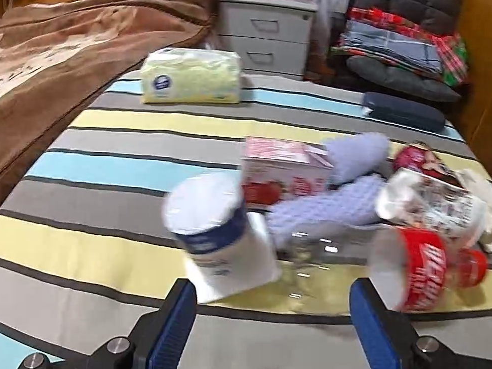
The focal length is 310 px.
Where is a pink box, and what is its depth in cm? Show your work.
Pixel: (284, 168)
Opposite edges: (240, 171), (328, 179)
Size in pixels = sqrt((328 - 240)**2 + (179 - 171)**2) = 88 px
Real size ~ 6.9 cm
Distance = focal length * real size / size in pixels = 310 * 6.9 / 88 = 24.3 cm
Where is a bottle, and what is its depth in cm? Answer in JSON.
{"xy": [415, 268], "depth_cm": 16.6}
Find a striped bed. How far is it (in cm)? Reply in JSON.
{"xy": [88, 243], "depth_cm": 20.3}
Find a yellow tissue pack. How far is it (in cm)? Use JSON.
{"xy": [191, 75], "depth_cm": 35.6}
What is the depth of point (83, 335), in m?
0.152
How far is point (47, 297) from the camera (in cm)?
16.3
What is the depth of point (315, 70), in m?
1.250
